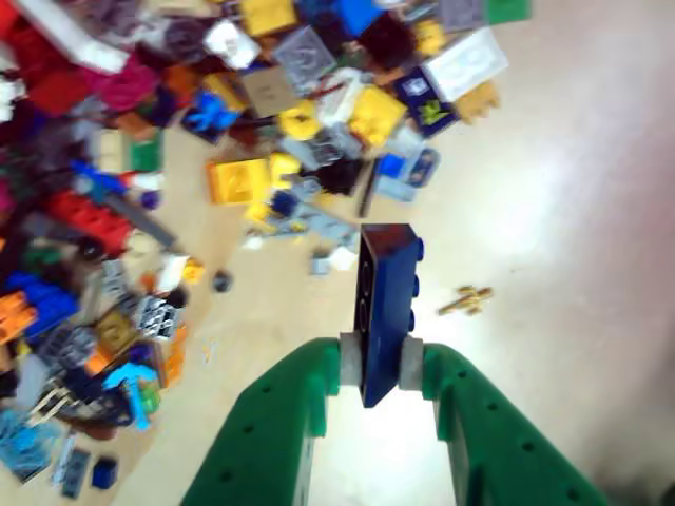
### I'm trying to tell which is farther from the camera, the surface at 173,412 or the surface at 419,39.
The surface at 173,412

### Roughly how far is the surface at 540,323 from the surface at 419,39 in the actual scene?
12.0 centimetres

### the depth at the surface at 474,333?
15.8 centimetres

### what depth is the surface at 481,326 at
15.7 centimetres

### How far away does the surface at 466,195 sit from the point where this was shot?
14.7 centimetres

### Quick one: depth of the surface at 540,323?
15.4 centimetres

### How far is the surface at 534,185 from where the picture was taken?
14.4 centimetres

